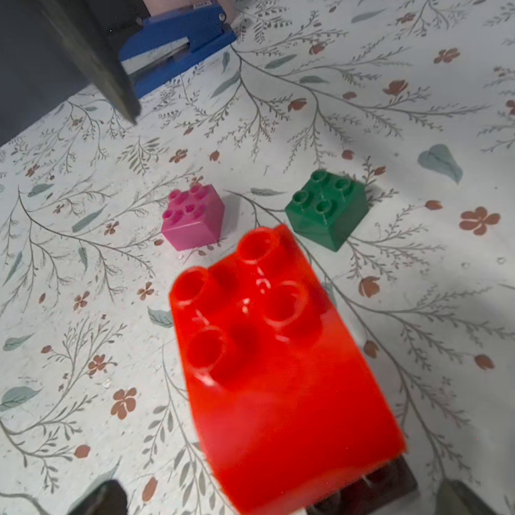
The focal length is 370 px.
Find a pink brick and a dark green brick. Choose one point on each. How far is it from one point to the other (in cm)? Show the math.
Pink brick: at (192, 222), depth ≈ 22.5 cm
Dark green brick: at (327, 209), depth ≈ 18.7 cm
Difference in the image plane ≈ 7.8 cm
Depth difference = 22.5 − 18.7 = 3.8 cm
Straight-line distance = √(difference in the image plane² + depth difference²) = √(7.8² + 3.8²) = 8.7 cm
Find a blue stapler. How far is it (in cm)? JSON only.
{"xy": [173, 41], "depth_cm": 39.6}
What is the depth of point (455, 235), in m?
0.179
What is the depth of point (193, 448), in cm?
16.8
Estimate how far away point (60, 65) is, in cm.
48.2
